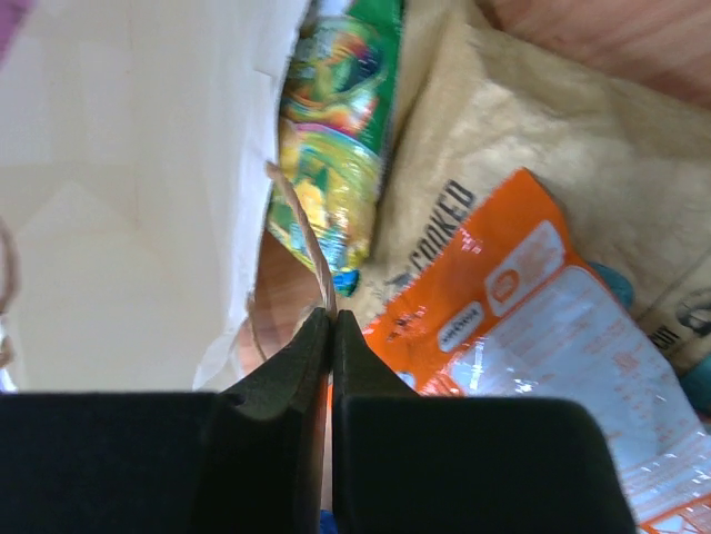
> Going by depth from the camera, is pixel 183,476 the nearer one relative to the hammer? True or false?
No hammer visible
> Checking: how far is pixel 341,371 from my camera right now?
0.092 metres
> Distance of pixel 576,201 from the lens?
0.128 metres
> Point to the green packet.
334,134
